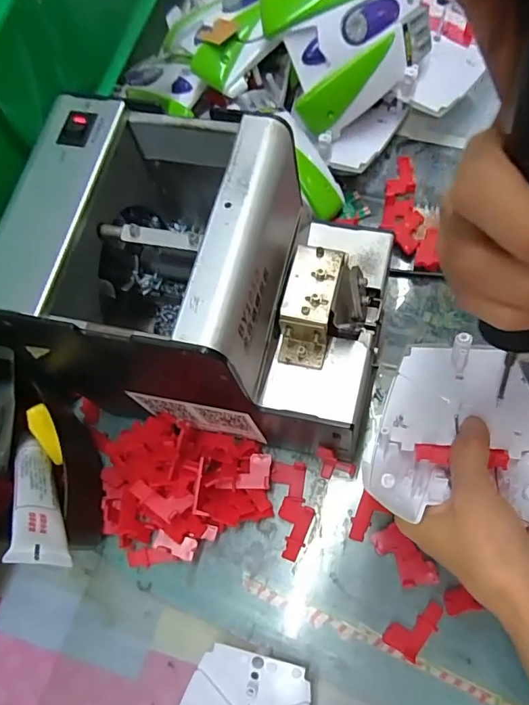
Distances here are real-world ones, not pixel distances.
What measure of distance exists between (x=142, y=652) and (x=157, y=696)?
28mm

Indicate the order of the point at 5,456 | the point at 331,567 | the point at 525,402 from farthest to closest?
the point at 5,456, the point at 331,567, the point at 525,402

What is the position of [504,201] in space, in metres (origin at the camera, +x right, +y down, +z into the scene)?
(0.073, -0.043, 0.144)

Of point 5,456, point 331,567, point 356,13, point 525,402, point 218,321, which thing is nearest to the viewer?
point 218,321

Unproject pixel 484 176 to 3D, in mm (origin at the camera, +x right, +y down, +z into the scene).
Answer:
(67, -50, 146)

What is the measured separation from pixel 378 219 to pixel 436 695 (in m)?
0.343

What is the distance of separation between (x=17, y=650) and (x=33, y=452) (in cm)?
13.1

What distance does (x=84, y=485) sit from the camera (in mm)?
309

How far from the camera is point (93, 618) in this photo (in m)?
0.286

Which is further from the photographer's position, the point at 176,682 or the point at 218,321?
the point at 176,682

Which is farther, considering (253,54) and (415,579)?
(253,54)

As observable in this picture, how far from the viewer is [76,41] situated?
372 millimetres

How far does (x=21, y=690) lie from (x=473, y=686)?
0.931 ft

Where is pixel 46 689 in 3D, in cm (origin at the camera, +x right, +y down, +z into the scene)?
(-13.8, 21.4, 27.2)

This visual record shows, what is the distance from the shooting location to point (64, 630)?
28.3cm

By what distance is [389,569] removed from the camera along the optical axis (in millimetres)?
268

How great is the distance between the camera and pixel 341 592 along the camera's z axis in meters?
0.268

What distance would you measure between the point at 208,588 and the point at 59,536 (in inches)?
3.92

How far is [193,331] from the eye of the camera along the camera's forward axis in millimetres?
200

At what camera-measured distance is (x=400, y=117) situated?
412 mm

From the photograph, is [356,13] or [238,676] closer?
[238,676]

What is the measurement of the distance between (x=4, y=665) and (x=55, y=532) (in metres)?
0.129

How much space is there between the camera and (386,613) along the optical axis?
0.843 feet
